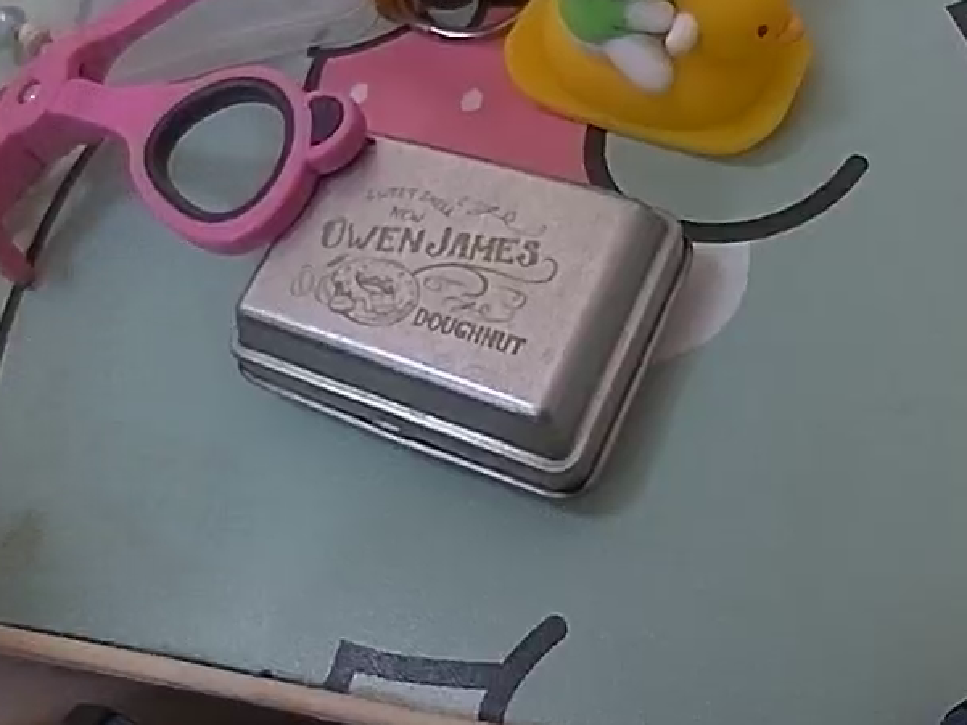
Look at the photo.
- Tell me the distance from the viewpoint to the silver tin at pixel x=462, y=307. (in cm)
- Around 12.2 centimeters
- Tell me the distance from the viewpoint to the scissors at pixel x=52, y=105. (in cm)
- Around 14.7 centimeters
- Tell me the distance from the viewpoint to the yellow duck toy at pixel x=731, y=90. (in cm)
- Around 13.7 centimeters
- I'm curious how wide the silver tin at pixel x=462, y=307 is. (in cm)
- Around 5.1 centimeters
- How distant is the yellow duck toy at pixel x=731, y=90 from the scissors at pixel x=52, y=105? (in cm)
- Around 11.1 centimeters
